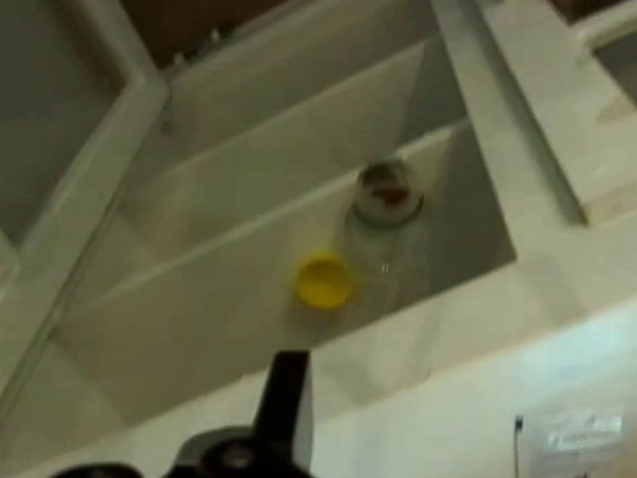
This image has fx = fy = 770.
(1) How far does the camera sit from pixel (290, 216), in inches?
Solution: 29.7 in
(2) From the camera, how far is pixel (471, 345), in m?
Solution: 0.363 m
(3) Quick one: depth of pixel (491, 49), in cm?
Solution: 75.4 cm
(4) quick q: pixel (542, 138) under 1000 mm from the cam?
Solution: yep
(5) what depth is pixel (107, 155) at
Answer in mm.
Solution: 1040 mm
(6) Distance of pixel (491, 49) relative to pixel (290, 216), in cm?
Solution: 25.6 cm
